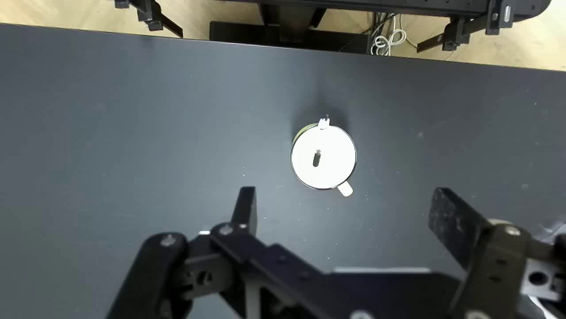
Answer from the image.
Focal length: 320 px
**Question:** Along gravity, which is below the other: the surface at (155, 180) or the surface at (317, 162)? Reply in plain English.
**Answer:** Of the surface at (155, 180) and the surface at (317, 162), the surface at (155, 180) is lower.

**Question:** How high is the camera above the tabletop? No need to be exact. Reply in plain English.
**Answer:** The camera is 21 inches above the tabletop.

